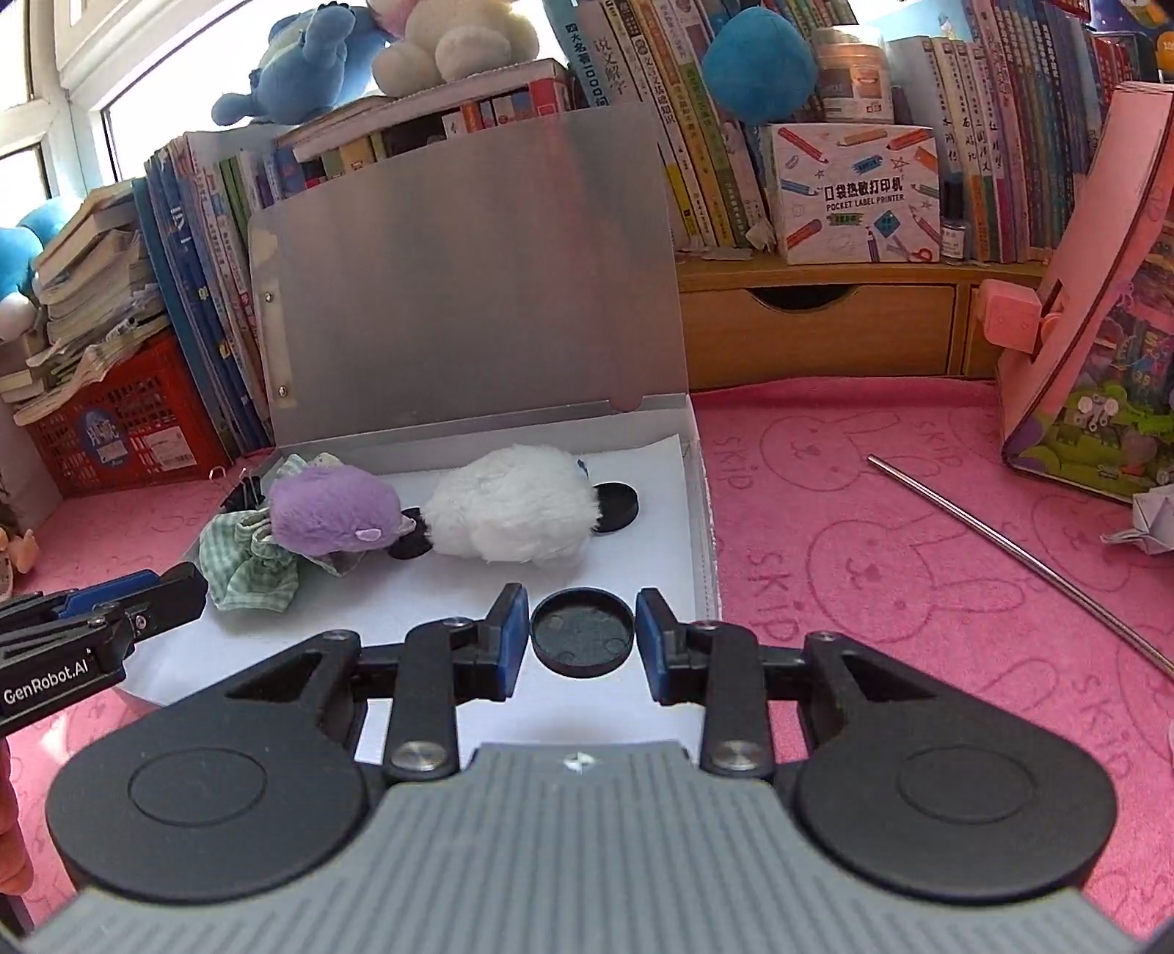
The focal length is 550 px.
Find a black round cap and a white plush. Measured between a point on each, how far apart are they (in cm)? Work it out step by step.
Black round cap: at (582, 632), depth ≈ 14.7 cm
White plush: at (514, 507), depth ≈ 24.2 cm
Gap across the image ≈ 4.1 cm
Depth gap = 24.2 - 14.7 = 9.5 cm
Total distance = √(gap across the image² + depth gap²) = √(4.1² + 9.5²) = 10.3 cm
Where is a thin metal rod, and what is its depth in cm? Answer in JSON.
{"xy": [1021, 558], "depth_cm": 20.0}
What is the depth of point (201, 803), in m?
0.040
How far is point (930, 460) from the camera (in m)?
0.275
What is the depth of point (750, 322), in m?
0.341
